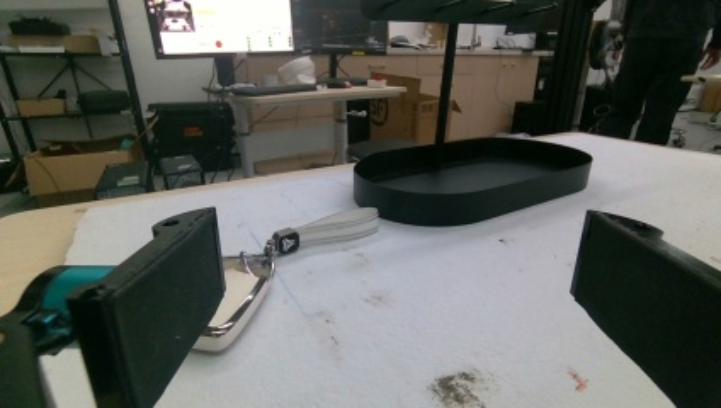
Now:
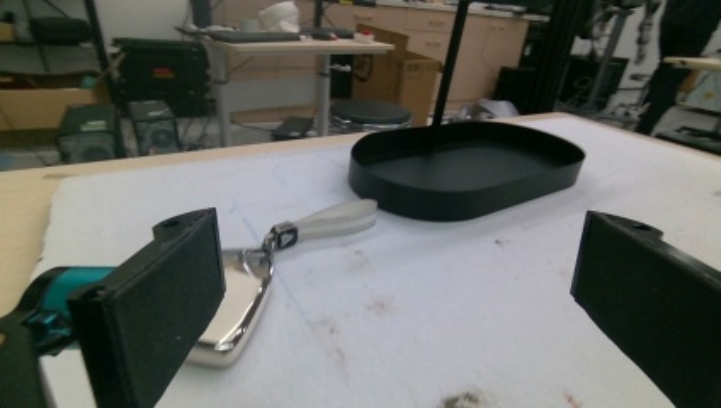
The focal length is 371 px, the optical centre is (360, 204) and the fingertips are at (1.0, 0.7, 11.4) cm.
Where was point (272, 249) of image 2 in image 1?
[274, 253]
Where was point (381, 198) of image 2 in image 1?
[383, 207]
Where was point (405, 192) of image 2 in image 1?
[407, 200]
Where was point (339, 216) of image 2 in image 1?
[339, 222]
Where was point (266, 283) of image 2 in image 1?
[264, 279]
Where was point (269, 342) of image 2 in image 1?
[265, 332]
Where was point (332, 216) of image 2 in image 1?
[333, 222]
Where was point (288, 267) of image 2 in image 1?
[289, 269]
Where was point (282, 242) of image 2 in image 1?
[283, 247]
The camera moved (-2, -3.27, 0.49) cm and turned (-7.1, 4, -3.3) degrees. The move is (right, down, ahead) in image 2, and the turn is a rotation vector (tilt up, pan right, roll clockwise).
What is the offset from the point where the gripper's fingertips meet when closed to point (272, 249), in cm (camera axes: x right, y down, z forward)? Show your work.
Match in image 1: (274, 253)
Lens distortion: small
With the camera's turn undone = (274, 253) rotated by (7.1, -4, 3.3) degrees = (246, 201)
Parallax in y = 201 − 249 = -48 px
Pixels from centre = 201 − 204 = -3 px
Depth = (focal length × move down − pixels from centre × move ahead) ÷ parallax = (371 × (-3.27) − (-3) × 0.49) ÷ (-48) = (-1213.17 − (-1.47)) ÷ (-48) = -1211.7 ÷ (-48) = 25.2 cm
Right of the camera = (x − centre x) × depth ÷ focal length = (272 − 360) × 25.2 ÷ 371 = -6.0 cm
Down from the camera = (y − centre y) × depth ÷ focal length = (249 − 204) × 25.2 ÷ 371 = 3.1 cm
From the fingertips = (right, down, depth) − fingertips = (-6.0, 3.1, 25.2) − (1.0, 0.7, 11.4) = (-7.0, 2.4, 13.8) cm
Would closing now pinch that exact spot? no
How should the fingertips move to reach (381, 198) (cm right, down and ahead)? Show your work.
Match in image 1: (383, 207)
Lens distortion: small
With the camera's turn undone = (383, 207) rotated by (7.1, -4, 3.3) degrees = (358, 161)
Parallax in y = 161 − 198 = -37 px
Pixels from centre = 161 − 204 = -43 px
Depth = (focal length × move down − pixels from centre × move ahead) ÷ parallax = (371 × (-3.27) − (-43) × 0.49) ÷ (-37) = (-1213.17 − (-21.07)) ÷ (-37) = -1192.1 ÷ (-37) = 32.2 cm
Right of the camera = (x − centre x) × depth ÷ focal length = (381 − 360) × 32.2 ÷ 371 = 1.8 cm
Down from the camera = (y − centre y) × depth ÷ focal length = (198 − 204) × 32.2 ÷ 371 = -0.5 cm
From the fingertips = (right, down, depth) − fingertips = (1.8, -0.5, 32.2) − (1.0, 0.7, 11.4) = (0.8, -1.2, 20.8) cm
Would closing now pinch that exact spot? no
